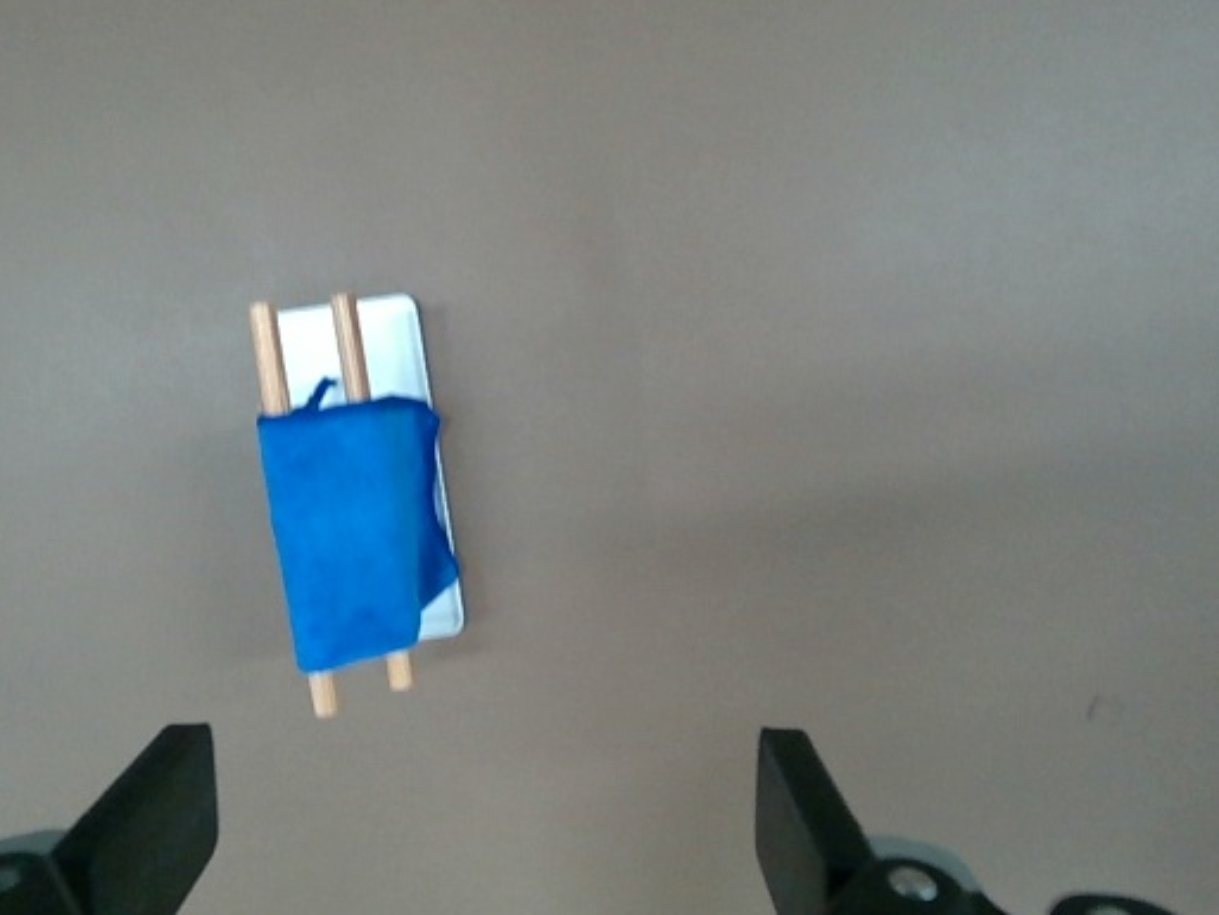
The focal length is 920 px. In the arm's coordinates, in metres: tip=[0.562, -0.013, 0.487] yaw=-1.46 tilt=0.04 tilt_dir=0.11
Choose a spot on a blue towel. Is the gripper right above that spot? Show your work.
Blue towel: pixel (350, 471)
Where the gripper would land: (531, 489)
Gap right in the picture: about -0.102 m
Gap up in the picture: about 0.024 m
Picture right, in the arm's axes = (cos(yaw), sin(yaw)) = (cos(-1.46), sin(-1.46)) = (0.111, -0.994)
Picture up, in the arm's axes = (-sin(yaw), cos(yaw)) = (0.994, 0.111)
Move = gap right * picture right + gap up * picture up = -0.102 * (0.111, -0.994) + 0.024 * (0.994, 0.111) = (0.013, 0.104) m
New position = tip + move = (0.562, -0.013) + (0.013, 0.104) = (0.575, 0.091) m
Length of the move = sqrt(0.013^2 + 0.104^2) = 0.105 m
Lined up (within 0.02 m)? 0.105 >= 0.02, so no
